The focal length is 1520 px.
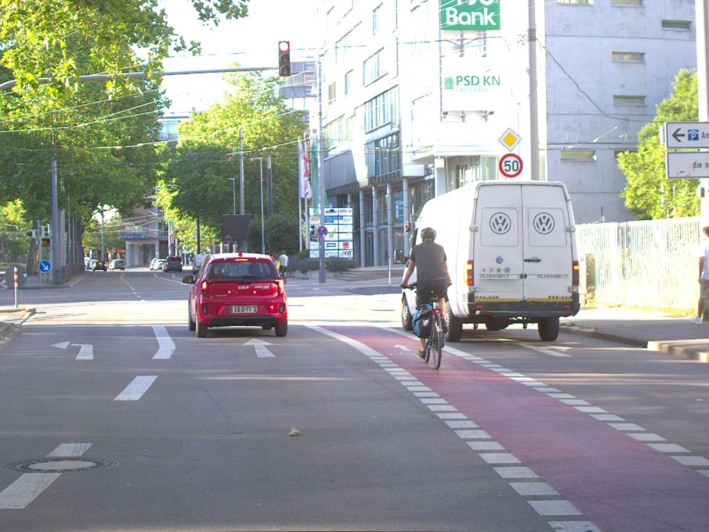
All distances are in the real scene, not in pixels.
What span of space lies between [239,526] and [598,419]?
19.5 ft

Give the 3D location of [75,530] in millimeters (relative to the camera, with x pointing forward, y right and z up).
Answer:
(8208, -1511, -1421)

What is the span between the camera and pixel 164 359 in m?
20.8

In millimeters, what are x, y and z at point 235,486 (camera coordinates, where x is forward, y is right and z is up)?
(9703, -757, -1400)

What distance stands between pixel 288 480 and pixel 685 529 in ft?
9.06

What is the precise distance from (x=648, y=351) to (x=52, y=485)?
1461 cm

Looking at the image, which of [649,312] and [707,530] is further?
[649,312]

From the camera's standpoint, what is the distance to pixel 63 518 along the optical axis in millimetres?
8570

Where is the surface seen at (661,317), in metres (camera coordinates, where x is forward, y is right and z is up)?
(30.12, 6.07, -1.01)

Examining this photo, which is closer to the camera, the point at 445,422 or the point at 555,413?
the point at 445,422

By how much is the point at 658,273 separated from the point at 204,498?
26.3 m

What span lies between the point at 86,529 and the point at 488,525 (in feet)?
7.16

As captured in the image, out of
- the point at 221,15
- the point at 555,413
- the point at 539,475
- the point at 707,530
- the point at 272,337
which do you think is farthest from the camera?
the point at 272,337

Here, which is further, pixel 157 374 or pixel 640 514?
pixel 157 374

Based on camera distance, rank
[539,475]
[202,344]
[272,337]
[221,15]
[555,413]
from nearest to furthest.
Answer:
[539,475] → [555,413] → [221,15] → [202,344] → [272,337]

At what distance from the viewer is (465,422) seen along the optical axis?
13.1 metres

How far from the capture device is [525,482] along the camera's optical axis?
9.88 meters

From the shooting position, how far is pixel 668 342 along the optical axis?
23.5 m

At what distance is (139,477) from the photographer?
398 inches

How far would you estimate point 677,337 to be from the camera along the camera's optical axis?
967 inches

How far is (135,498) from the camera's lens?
9.21m

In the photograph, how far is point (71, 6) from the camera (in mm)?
23791

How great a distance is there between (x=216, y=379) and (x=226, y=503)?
8777mm
